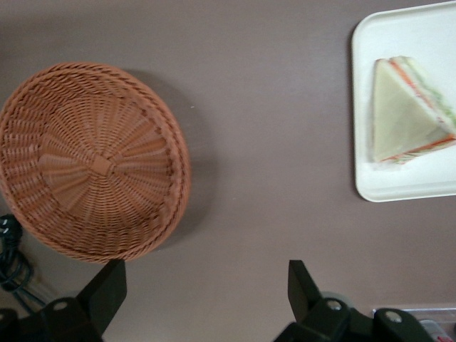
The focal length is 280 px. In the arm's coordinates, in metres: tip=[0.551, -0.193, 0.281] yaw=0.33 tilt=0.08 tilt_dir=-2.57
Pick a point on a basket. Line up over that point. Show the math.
Basket: at (95, 163)
Going straight down, the gripper lands at: (235, 175)
Offset right in the picture: about -0.222 m
Offset up in the picture: about 0.020 m
Picture right, in the arm's axes = (cos(yaw), sin(yaw)) = (cos(0.33), sin(0.33)) = (0.946, 0.324)
Picture up, in the arm's axes = (-sin(yaw), cos(yaw)) = (-0.324, 0.946)
Move = offset right * picture right + offset up * picture up = -0.222 * (0.946, 0.324) + 0.020 * (-0.324, 0.946) = (-0.216, -0.053) m
Goal = tip + move = (0.551, -0.193) + (-0.216, -0.053) = (0.335, -0.246) m
Length of the move = sqrt((-0.216)^2 + (-0.053)^2) = 0.222 m
Lined up to begin with (within 0.02 m)? 0.222 >= 0.02, so no
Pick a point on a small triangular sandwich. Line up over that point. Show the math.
Small triangular sandwich: at (414, 117)
Going straight down, the gripper lands at: (235, 175)
Offset right in the picture: about 0.223 m
Offset up in the picture: about 0.086 m
Picture right, in the arm's axes = (cos(yaw), sin(yaw)) = (cos(0.33), sin(0.33)) = (0.946, 0.324)
Picture up, in the arm's axes = (-sin(yaw), cos(yaw)) = (-0.324, 0.946)
Move = offset right * picture right + offset up * picture up = 0.223 * (0.946, 0.324) + 0.086 * (-0.324, 0.946) = (0.183, 0.154) m
Goal = tip + move = (0.551, -0.193) + (0.183, 0.154) = (0.734, -0.039) m
Length of the move = sqrt(0.183^2 + 0.154^2) = 0.239 m
Lined up to begin with (within 0.02 m)? 0.239 >= 0.02, so no
